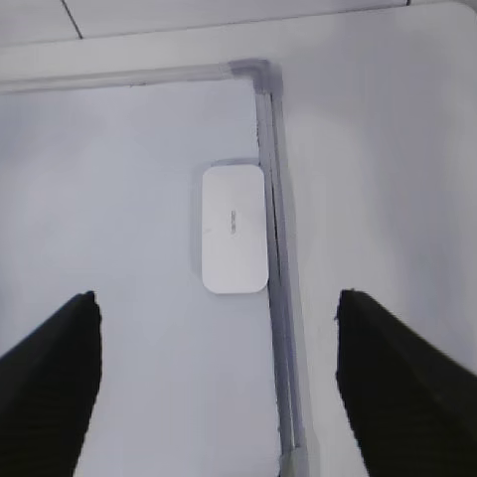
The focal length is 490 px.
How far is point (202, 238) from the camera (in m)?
0.48
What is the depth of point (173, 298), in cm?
47.5
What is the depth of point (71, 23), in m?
0.59
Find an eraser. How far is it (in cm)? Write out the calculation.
Location: (235, 242)
Edges: (234, 165), (234, 293)
Span in pixels = 293 - 165 = 128 px
Physical span ≈ 13.3 cm
Distance from the camera = focal length * physical span / span in pixels = 490 * 13.3 / 128 = 50.9 cm
